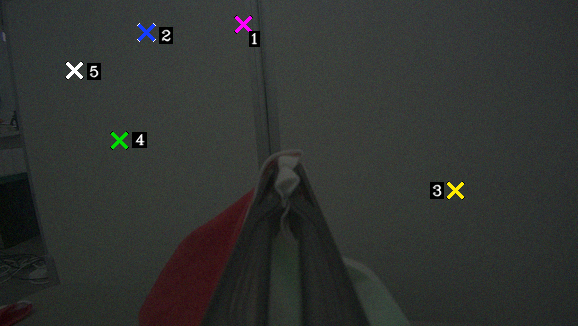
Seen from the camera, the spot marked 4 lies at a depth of 74.3 centimetres.
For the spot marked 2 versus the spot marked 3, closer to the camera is the spot marked 3.
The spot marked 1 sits 60.8 centimetres from the camera.
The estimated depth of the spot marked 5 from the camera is 71.5 centimetres.
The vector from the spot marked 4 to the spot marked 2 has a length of 36.5 centimetres.
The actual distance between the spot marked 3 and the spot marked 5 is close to 120.6 centimetres.
